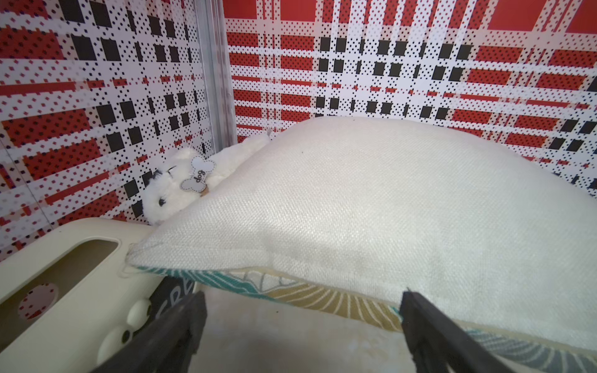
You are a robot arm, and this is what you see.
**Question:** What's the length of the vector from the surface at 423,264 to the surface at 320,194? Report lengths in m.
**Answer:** roughly 0.083 metres

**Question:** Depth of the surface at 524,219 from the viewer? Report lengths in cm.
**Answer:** Approximately 14.6 centimetres.

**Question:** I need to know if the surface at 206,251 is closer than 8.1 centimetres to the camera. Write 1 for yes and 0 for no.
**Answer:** 0

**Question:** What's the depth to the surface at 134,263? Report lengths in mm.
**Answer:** That's 150 millimetres.

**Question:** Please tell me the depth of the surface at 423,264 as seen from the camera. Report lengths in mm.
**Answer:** Its depth is about 143 millimetres.

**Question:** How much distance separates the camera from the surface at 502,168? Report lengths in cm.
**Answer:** About 17.5 centimetres.

